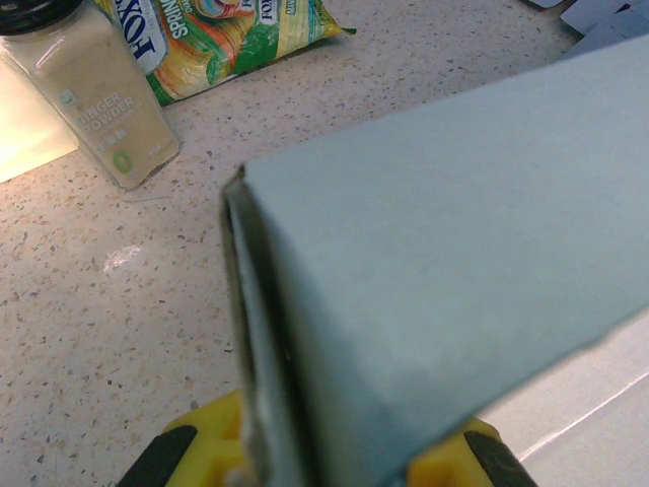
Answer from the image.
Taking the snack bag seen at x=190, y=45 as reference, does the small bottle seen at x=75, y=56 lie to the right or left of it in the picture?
left
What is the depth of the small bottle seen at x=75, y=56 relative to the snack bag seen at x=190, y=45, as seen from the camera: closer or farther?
closer
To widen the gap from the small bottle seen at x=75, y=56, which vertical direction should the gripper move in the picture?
down
